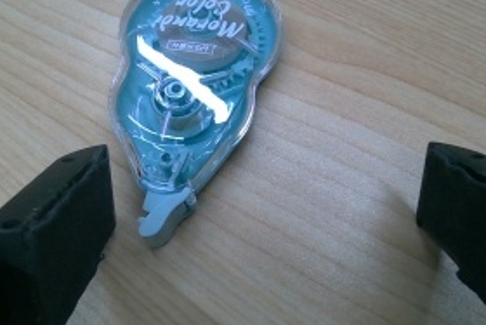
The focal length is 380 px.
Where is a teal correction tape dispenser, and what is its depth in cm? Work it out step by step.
Pixel: (200, 26)
Edges: (117, 77), (246, 129)
Apparent size = sqrt((246 - 117)^2 + (129 - 77)^2) = 139 px
Real size ≈ 4.1 cm
Distance = focal length * real size / apparent size = 380 * 4.1 / 139 = 11.2 cm
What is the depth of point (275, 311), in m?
0.091
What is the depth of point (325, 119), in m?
0.118
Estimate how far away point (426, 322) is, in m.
0.090
